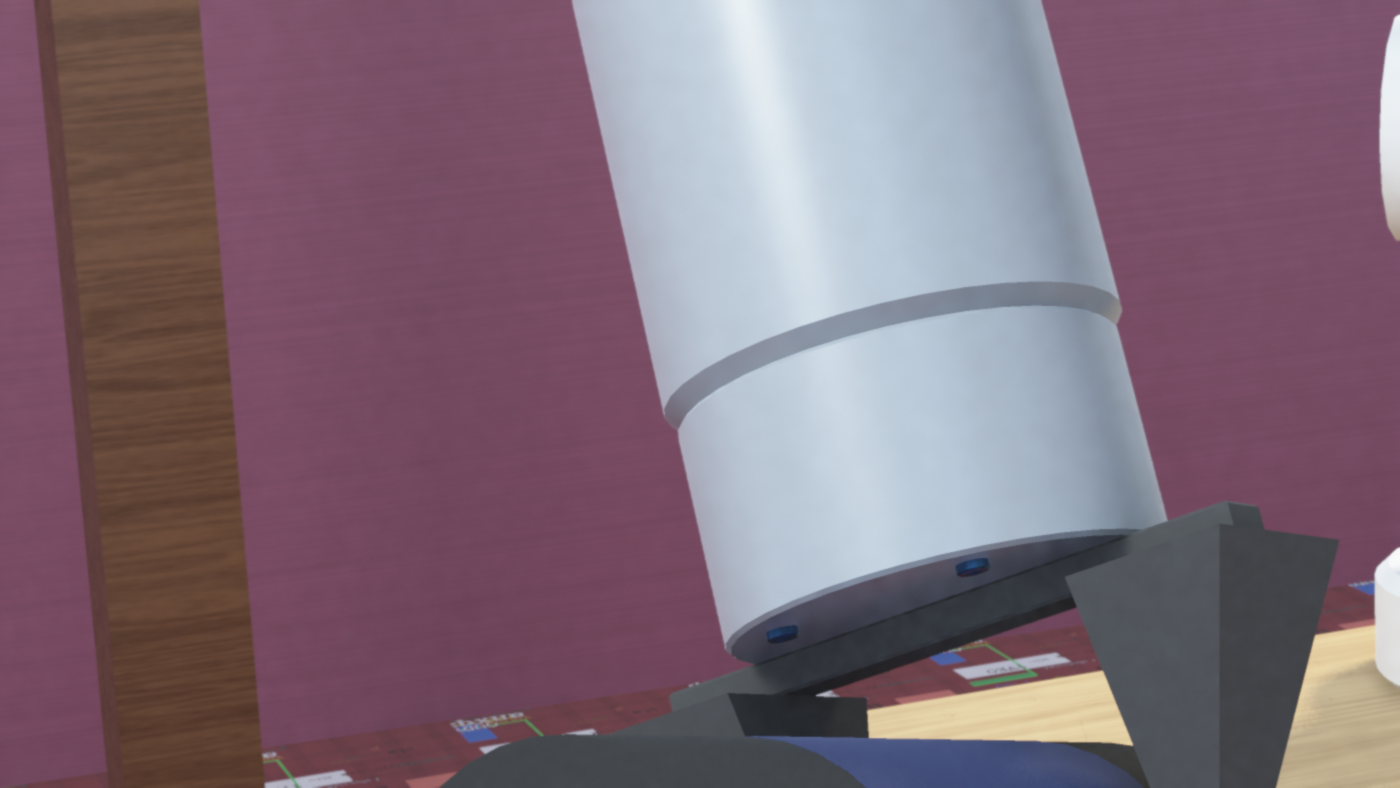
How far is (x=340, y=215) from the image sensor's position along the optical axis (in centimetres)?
337.9

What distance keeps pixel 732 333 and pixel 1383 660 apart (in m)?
0.545

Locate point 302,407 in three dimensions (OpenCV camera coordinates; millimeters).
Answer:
(-400, 14, 3405)

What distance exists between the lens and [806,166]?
0.494 meters

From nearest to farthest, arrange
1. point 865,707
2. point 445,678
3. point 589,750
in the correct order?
point 589,750 → point 865,707 → point 445,678

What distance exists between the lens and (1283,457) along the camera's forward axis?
3774 millimetres

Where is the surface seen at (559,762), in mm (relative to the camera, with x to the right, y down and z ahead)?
(-17, 44, 408)

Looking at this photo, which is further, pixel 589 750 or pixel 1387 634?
pixel 1387 634

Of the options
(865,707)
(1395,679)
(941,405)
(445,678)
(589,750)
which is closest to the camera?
(589,750)

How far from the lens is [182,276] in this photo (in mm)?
2447

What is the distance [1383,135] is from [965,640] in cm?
47.7

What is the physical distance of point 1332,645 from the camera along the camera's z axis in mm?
1043

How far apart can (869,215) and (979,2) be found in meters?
0.041

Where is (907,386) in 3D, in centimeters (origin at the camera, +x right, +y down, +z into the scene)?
(3.0, -0.1, 48.6)

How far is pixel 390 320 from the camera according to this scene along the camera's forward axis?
11.209ft

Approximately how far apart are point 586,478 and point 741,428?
302.3 cm

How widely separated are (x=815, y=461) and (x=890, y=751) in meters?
0.054

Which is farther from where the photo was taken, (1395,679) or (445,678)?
(445,678)

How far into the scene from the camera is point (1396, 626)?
0.986 meters

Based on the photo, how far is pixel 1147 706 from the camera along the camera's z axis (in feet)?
1.566

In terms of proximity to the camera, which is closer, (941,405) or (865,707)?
(941,405)

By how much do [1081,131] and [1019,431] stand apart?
316.6cm

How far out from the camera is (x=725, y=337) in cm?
49.7
